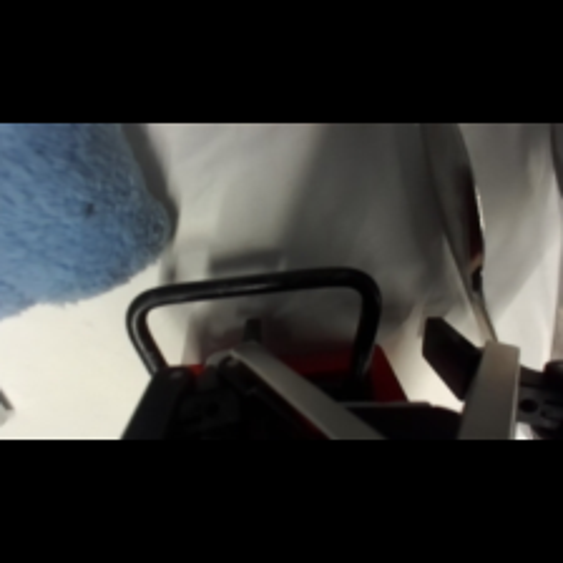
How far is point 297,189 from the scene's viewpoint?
13.0 cm

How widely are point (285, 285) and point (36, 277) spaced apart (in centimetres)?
8.0

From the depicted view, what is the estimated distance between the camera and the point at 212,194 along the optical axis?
0.426 feet

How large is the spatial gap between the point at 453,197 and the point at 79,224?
0.140m

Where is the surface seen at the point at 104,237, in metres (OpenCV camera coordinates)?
(-0.058, -0.016, 0.100)

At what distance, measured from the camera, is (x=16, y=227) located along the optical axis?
8.7 centimetres

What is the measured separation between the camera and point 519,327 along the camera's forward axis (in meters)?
0.168

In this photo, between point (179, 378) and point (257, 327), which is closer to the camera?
point (179, 378)

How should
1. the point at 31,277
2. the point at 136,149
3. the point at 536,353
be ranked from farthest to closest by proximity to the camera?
1. the point at 536,353
2. the point at 136,149
3. the point at 31,277

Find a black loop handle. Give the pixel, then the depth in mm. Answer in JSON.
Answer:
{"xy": [252, 285], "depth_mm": 109}

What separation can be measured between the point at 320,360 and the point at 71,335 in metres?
0.133

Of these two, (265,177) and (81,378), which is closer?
(265,177)

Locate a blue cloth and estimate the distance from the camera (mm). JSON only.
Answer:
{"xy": [76, 214], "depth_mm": 93}

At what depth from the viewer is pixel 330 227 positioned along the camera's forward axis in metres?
0.138

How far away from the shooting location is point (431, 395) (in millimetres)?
192

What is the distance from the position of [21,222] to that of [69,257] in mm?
15

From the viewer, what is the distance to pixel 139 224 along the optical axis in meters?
0.108

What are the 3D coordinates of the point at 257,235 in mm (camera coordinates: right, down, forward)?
(-11, -23, 139)

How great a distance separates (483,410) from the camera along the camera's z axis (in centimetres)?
7.6
